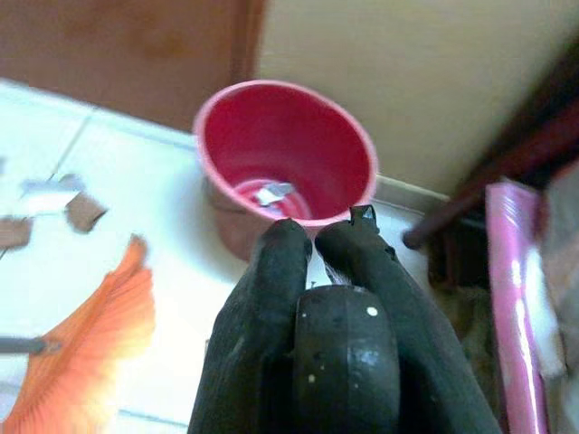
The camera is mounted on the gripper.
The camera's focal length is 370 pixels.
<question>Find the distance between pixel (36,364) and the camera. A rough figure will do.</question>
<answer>0.57 meters</answer>
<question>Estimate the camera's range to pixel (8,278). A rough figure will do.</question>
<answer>0.65 meters</answer>
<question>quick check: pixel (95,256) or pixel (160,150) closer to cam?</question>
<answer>Pixel (95,256)</answer>
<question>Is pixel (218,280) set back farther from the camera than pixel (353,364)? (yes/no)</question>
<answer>Yes</answer>
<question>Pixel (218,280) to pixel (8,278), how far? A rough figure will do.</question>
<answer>0.37 meters</answer>
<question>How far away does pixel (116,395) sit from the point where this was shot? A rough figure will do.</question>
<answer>0.61 meters</answer>
